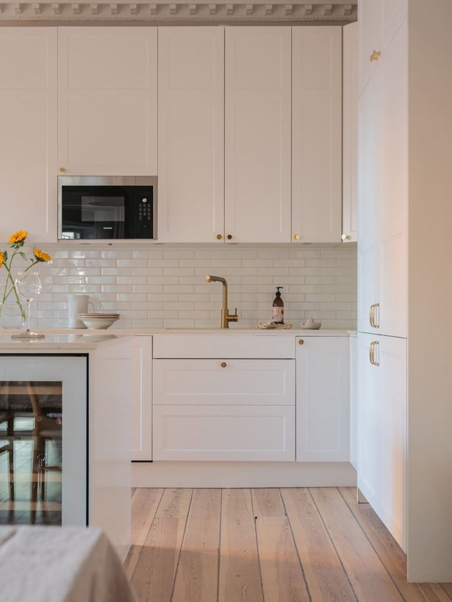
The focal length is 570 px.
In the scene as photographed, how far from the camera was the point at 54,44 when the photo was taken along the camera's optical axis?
11.6 feet

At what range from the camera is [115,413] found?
2090mm

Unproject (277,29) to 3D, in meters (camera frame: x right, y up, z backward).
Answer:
(0.32, 1.68, -3.51)

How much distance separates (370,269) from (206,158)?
1370 millimetres

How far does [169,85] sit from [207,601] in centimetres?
286

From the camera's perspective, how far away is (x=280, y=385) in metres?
3.33

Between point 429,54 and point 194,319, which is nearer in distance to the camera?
point 429,54

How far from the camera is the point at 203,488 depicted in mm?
3342

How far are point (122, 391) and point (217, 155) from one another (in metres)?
1.84

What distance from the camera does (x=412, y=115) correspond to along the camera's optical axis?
208cm

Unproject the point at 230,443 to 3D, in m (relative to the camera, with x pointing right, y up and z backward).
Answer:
(0.02, -0.83, -3.32)

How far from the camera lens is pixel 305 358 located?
3332 millimetres

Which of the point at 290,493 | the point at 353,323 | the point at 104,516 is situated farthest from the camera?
the point at 353,323

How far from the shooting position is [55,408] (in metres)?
1.73

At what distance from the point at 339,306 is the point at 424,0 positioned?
2.15 meters

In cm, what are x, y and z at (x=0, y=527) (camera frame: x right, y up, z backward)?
(-30, -30, -75)

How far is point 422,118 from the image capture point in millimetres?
2078

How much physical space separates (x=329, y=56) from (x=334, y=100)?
27 cm

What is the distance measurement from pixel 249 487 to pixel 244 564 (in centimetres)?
110

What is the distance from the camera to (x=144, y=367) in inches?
131

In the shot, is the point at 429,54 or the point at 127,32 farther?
the point at 127,32

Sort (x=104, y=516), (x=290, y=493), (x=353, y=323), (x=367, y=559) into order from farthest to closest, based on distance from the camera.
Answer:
(x=353, y=323)
(x=290, y=493)
(x=367, y=559)
(x=104, y=516)

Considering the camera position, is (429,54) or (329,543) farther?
(329,543)
